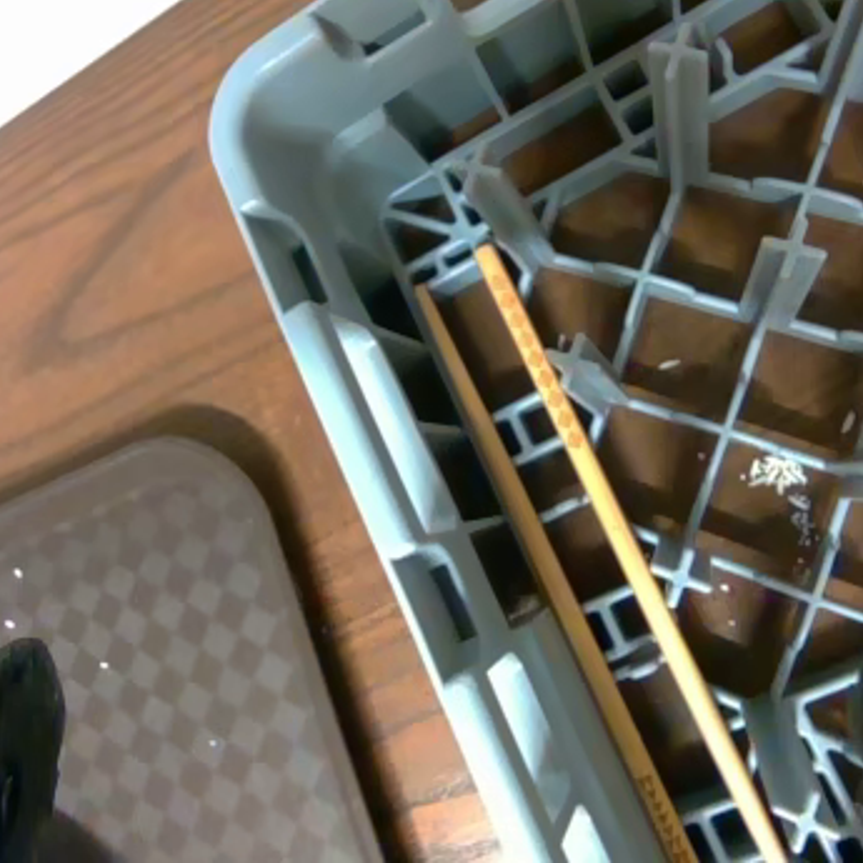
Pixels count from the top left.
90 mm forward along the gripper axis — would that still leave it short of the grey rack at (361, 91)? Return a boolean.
true
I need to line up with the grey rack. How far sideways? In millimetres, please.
25 mm left
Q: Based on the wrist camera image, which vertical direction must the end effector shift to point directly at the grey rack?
up
